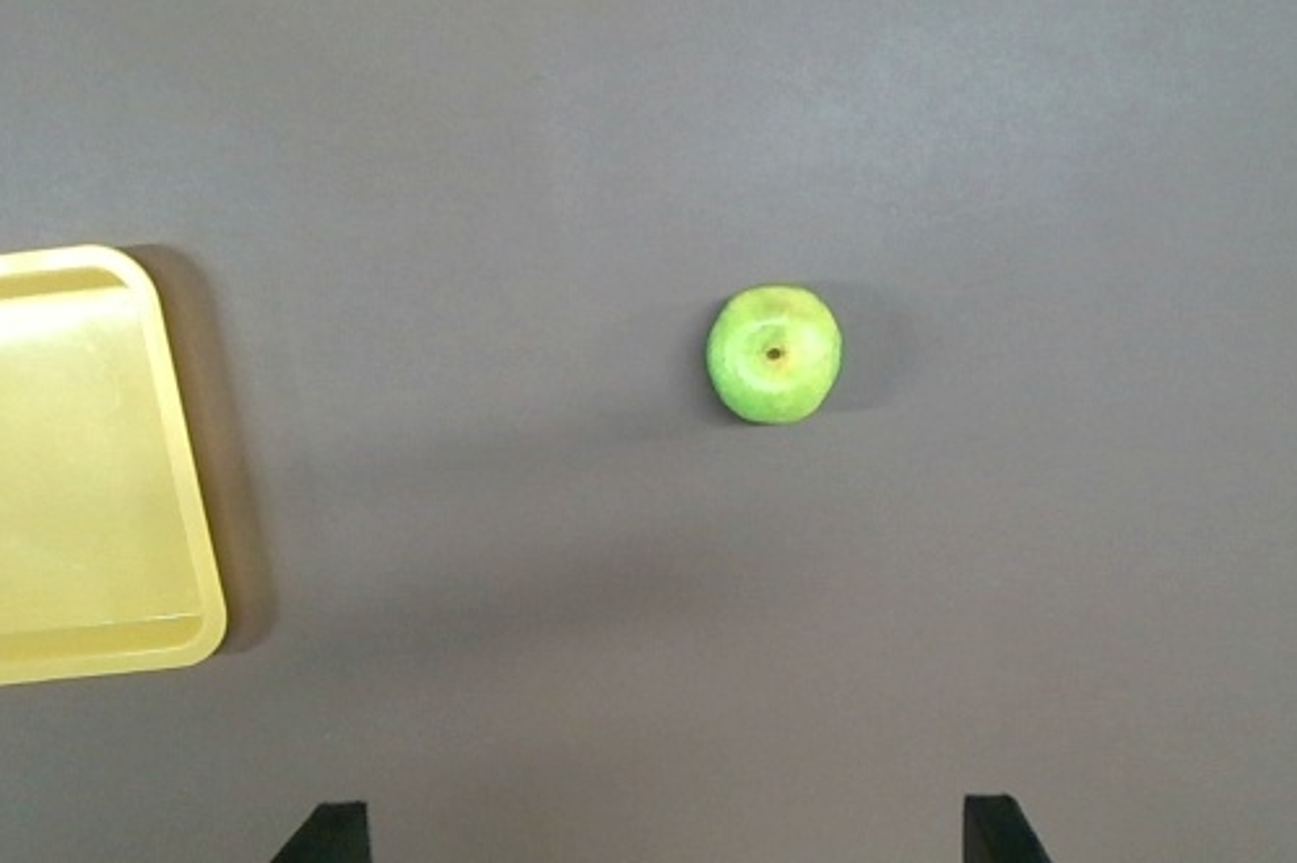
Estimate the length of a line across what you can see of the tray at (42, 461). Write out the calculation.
Real size ~ 26.2 cm
Opposite edges: (23, 252), (63, 676)
Size in pixels = sqrt((63 - 23)**2 + (676 - 252)**2) = 426 px
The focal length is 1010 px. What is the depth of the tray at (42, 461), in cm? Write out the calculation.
Depth = focal length * real size / size in pixels = 1010 * 26.2 / 426 = 62.1 cm
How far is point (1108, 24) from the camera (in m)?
0.568
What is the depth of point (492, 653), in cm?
65.6
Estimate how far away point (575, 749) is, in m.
0.668
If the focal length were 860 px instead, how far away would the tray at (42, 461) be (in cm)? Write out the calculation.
Depth = focal length * real size / size in pixels = 860 * 26.2 / 426 = 52.9 cm
